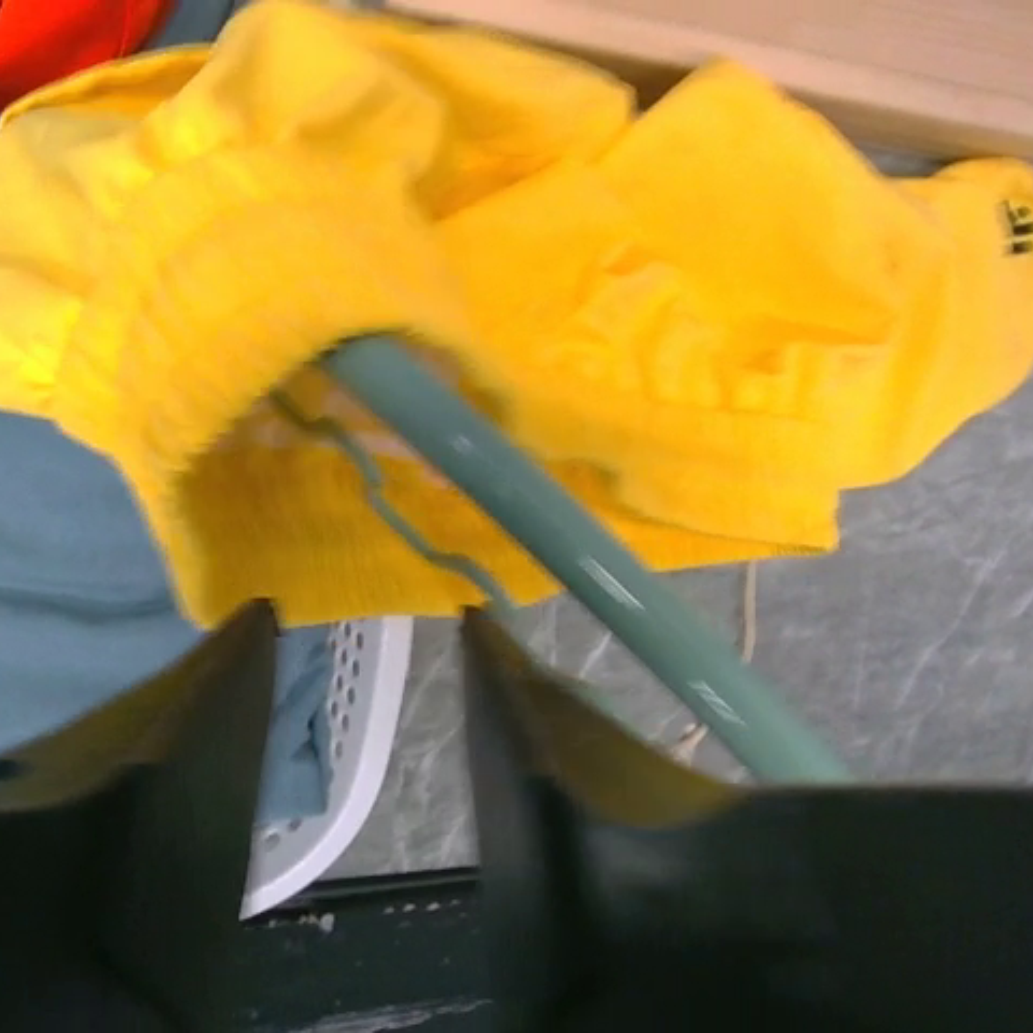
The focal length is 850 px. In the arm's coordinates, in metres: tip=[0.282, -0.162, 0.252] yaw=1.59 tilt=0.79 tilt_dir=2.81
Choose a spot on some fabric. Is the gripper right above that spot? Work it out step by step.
Fabric: pixel (730, 323)
Spot straight below the gripper: (217, 481)
Offset right in the picture ~ 0.178 m
Offset up in the picture ~ 0.067 m
Picture right, in the arm's axes = (cos(yaw), sin(yaw)) = (cos(1.59), sin(1.59)) = (-0.019, 1.000)
Picture up, in the arm's axes = (-sin(yaw), cos(yaw)) = (-1.000, -0.019)
Move = offset right * picture right + offset up * picture up = 0.178 * (-0.019, 1.000) + 0.067 * (-1.000, -0.019) = (-0.070, 0.177) m
Target = tip + move = (0.282, -0.162) + (-0.070, 0.177) = (0.212, 0.015) m
Distance to move = sqrt((-0.070)**2 + 0.177**2) = 0.190 m
Lined up (within 0.02 m)? 0.190 >= 0.02, so no
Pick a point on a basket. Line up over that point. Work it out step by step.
Basket: pixel (293, 851)
Spot straight below the gripper: (217, 481)
Offset right in the picture ~ 0.017 m
Offset up in the picture ~ -0.138 m
Picture right, in the arm's axes = (cos(yaw), sin(yaw)) = (cos(1.59), sin(1.59)) = (-0.019, 1.000)
Picture up, in the arm's axes = (-sin(yaw), cos(yaw)) = (-1.000, -0.019)
Move = offset right * picture right + offset up * picture up = 0.017 * (-0.019, 1.000) + (-0.138) * (-1.000, -0.019) = (0.138, 0.020) m
Target = tip + move = (0.282, -0.162) + (0.138, 0.020) = (0.420, -0.142) m
Distance to move = sqrt(0.138**2 + 0.020**2) = 0.139 m
Lined up to begin with (within 0.02 m)? 0.139 >= 0.02, so no
